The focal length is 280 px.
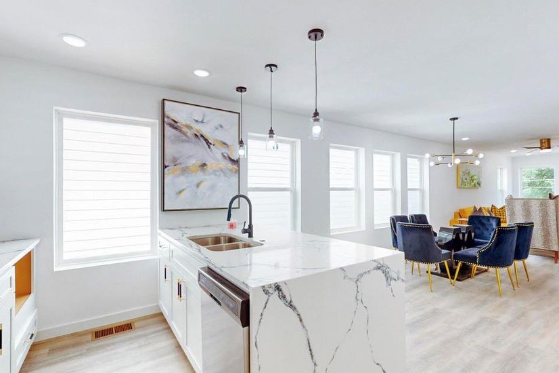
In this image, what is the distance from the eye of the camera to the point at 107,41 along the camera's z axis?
7.24 feet

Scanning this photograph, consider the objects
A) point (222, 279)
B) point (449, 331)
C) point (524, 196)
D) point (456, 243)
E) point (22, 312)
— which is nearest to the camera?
point (222, 279)

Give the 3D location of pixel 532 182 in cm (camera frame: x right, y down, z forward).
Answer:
(880, -15, 972)

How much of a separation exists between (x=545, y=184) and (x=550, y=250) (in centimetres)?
559

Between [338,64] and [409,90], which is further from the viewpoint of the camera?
[409,90]

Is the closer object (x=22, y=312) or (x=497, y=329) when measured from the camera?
(x=22, y=312)

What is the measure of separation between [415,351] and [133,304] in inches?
110

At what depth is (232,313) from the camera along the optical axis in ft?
4.24

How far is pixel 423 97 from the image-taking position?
11.6 feet

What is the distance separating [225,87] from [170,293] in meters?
2.25

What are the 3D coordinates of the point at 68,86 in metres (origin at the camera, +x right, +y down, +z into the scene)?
(-2.04, -0.96, 2.69)

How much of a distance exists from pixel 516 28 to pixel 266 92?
7.50 feet

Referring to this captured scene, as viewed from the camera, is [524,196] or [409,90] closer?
[409,90]

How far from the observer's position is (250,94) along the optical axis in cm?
342

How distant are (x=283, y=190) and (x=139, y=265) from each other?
7.07 ft

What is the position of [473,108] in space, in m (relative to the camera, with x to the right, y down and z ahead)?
(2.77, -1.12, 4.01)

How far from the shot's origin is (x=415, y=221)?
16.1 ft

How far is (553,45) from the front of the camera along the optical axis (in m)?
2.27

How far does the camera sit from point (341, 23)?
1.96 m

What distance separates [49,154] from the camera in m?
2.60

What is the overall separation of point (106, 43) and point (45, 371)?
2.58m

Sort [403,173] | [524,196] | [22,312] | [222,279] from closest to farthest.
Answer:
1. [222,279]
2. [22,312]
3. [403,173]
4. [524,196]

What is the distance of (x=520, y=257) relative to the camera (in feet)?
12.7
